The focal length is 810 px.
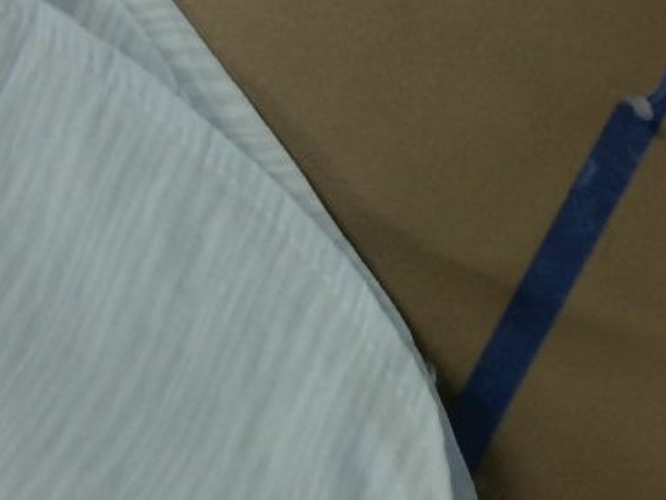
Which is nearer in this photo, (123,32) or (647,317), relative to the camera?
(647,317)

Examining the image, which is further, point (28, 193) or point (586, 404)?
point (28, 193)

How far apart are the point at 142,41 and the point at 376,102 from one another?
2.24 inches

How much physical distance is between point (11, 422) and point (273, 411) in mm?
61

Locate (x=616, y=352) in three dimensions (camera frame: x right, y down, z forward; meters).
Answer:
(0.059, 0.021, 0.169)

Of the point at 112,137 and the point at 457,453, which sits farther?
the point at 112,137

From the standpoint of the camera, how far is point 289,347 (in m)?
0.18

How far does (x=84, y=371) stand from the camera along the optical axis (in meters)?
0.19

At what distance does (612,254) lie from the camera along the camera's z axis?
16.9 centimetres

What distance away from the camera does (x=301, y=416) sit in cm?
17.5

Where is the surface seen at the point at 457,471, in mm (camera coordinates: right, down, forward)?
(24, 43, 162)

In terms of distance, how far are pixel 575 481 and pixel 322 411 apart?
55mm

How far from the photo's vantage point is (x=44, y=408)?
7.41 inches

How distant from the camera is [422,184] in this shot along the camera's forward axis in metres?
0.18

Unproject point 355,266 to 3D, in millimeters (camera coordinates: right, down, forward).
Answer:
(5, 4, 174)

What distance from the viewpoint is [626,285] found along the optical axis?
0.17 meters

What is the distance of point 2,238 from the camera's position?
0.628ft

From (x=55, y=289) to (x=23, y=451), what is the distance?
3.7 cm

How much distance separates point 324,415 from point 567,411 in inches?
2.01

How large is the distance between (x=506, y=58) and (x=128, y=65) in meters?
0.09

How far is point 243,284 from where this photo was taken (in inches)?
7.05
